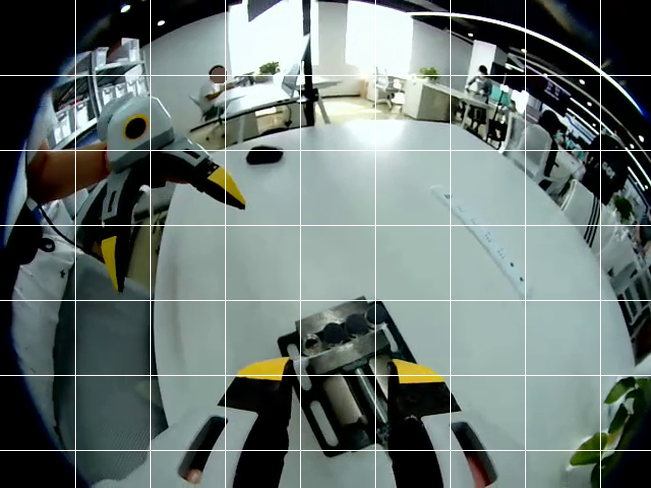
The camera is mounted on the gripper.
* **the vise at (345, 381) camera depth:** 188 millimetres
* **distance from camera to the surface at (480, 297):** 272 millimetres
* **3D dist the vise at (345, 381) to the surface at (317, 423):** 61 millimetres
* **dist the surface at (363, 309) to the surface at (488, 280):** 231 millimetres
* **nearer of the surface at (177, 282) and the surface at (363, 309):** the surface at (363, 309)
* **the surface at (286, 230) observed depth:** 341 millimetres
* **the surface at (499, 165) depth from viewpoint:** 572 millimetres
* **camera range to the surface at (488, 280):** 289 millimetres
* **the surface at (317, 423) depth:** 180 millimetres
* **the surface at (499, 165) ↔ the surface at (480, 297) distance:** 636 millimetres
